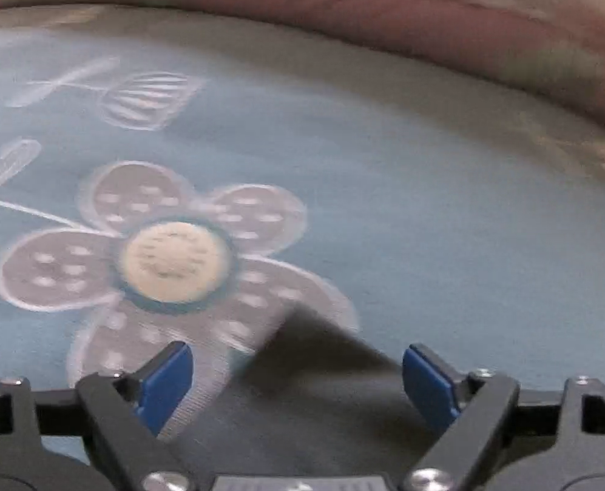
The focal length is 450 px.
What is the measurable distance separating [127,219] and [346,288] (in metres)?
0.117

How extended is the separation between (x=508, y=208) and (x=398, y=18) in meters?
0.338

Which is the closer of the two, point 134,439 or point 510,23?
point 134,439

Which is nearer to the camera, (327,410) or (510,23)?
(327,410)

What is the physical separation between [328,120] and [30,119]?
233mm

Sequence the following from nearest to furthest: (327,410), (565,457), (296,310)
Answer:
(565,457)
(327,410)
(296,310)

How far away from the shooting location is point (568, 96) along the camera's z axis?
473 mm

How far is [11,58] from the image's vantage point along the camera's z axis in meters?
0.400

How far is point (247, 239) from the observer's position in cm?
22.4

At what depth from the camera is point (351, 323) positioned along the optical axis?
0.193 m

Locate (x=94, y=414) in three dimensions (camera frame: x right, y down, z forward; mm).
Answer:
(-40, 33, 76)

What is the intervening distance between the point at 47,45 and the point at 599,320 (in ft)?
1.915

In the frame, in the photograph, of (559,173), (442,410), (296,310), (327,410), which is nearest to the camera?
(442,410)

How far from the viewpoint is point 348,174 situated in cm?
28.1

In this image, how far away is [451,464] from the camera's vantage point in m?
0.065

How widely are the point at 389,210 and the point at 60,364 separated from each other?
0.191 metres

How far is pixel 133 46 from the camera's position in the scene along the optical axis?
0.427 metres

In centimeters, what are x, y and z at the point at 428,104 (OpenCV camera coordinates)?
(11.7, -13.1, 39.4)

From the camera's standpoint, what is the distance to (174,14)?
1.795ft

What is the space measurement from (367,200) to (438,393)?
0.544ft

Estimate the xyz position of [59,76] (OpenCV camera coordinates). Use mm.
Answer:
(-227, -158, 359)

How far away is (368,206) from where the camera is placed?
25.9 centimetres

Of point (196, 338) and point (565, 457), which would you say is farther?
point (196, 338)
